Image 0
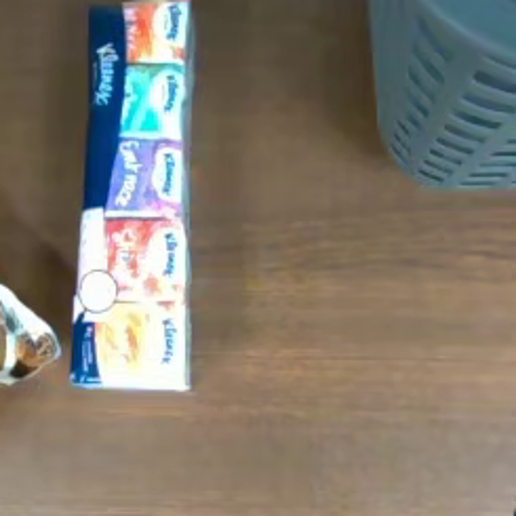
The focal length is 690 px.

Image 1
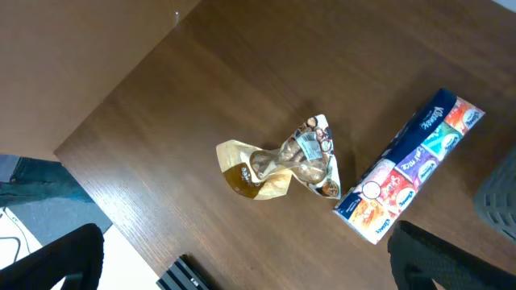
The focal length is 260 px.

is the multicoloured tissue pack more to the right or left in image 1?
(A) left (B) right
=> B
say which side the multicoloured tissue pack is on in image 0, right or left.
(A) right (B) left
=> B
